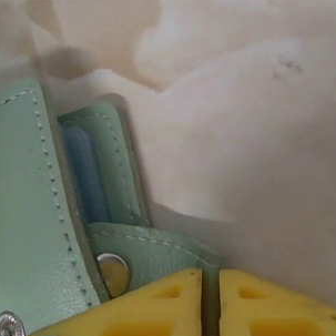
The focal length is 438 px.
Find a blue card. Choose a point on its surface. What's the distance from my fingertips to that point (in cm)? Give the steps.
Where the fingertips would meet: at (212, 291), depth ≈ 9.3 cm
Blue card: at (81, 172), depth ≈ 10.3 cm
Ahead = object depth − fingertip depth = 10.3 − 9.3 = 1.0 cm
Right of the fingertips ≈ -3.1 cm
Down from the fingertips ≈ -2.5 cm
Total distance = √(ahead² + right² + down²) = √(1.0² + (-3.1)² + (-2.5)²) = 4.1 cm
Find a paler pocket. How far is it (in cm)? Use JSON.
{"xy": [115, 155], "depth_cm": 10.3}
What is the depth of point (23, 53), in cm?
11.5
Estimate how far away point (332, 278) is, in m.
0.088
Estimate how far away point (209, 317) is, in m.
0.089
